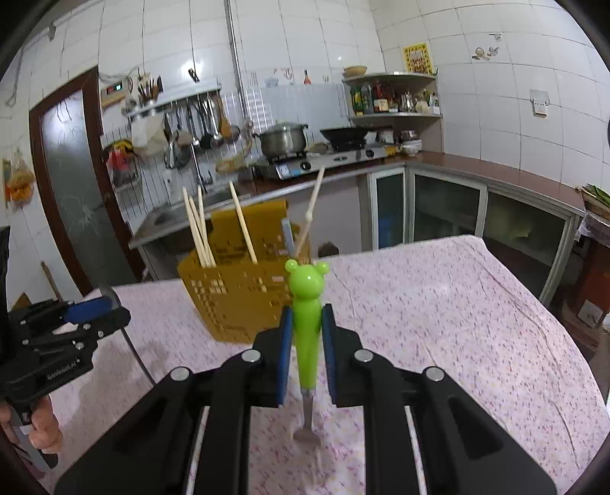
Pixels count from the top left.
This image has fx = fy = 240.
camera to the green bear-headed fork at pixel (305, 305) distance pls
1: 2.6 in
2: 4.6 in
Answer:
2: 4.6 in
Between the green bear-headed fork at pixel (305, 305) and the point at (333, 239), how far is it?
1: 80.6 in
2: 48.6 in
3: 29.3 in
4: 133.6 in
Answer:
2: 48.6 in
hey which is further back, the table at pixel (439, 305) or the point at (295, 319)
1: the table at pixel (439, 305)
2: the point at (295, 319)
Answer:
1: the table at pixel (439, 305)
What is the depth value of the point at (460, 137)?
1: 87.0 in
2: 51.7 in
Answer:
2: 51.7 in
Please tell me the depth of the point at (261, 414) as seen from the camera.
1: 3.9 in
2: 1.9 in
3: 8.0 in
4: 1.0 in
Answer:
3: 8.0 in
